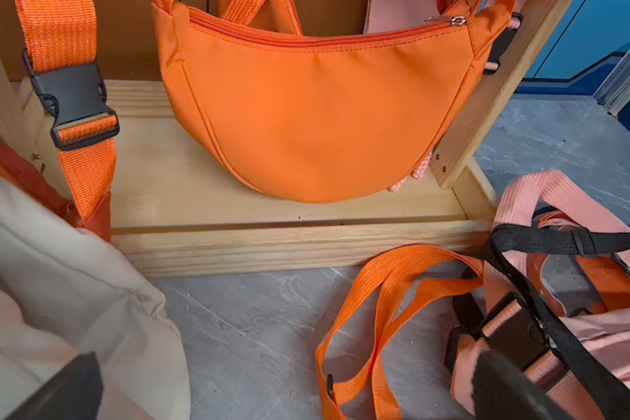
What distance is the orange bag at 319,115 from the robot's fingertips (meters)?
0.281m
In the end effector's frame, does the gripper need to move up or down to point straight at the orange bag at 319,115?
down
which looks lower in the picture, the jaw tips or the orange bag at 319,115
the jaw tips
